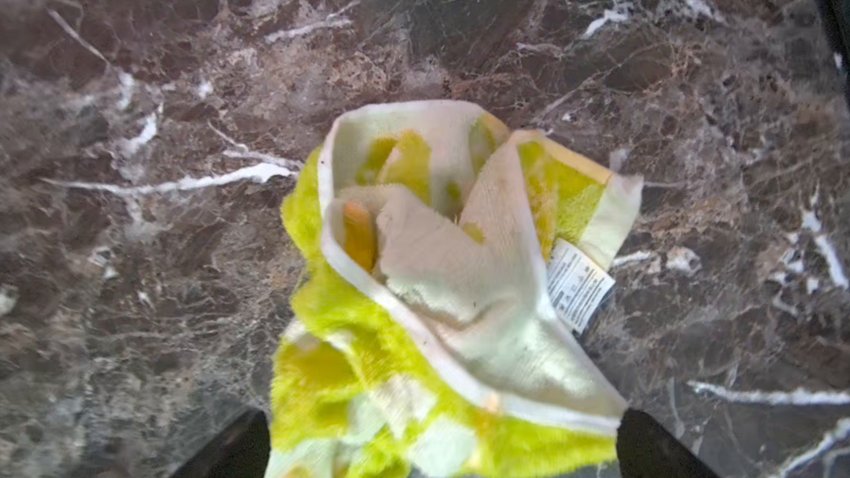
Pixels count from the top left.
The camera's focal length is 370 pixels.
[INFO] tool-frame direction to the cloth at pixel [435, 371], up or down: down
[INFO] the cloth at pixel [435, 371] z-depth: 136 mm
